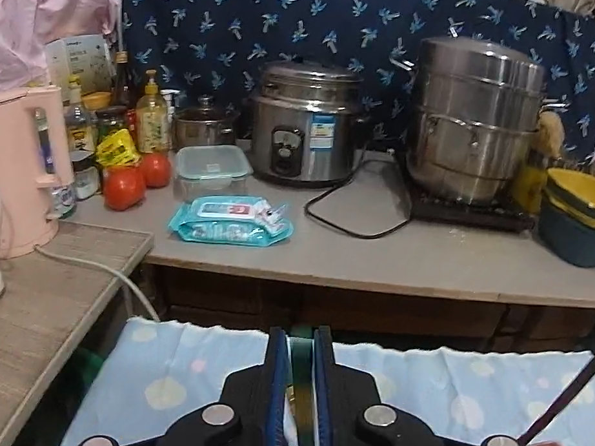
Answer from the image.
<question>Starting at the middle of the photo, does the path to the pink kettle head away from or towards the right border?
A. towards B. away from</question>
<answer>B.</answer>
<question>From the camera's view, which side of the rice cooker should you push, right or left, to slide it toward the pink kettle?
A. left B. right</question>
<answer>B.</answer>
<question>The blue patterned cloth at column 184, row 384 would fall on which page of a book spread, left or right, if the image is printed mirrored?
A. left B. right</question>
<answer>B.</answer>
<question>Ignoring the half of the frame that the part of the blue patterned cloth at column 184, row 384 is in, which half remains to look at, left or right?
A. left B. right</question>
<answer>B.</answer>
